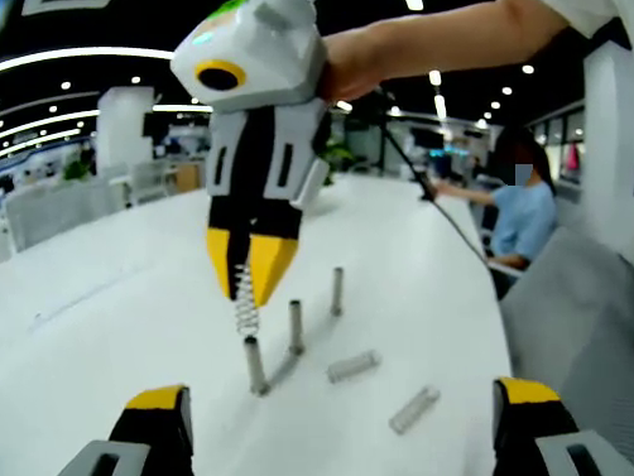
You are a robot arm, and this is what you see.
The pins at pixel (298,330) or pixel (157,234): which one is farther away from the camera?
Answer:
Pixel (157,234)
How far is pixel (437,118) to the pins at pixel (298,330)?
Answer:
6017mm
Depth to pixel (200,255), please.
Answer:
468mm
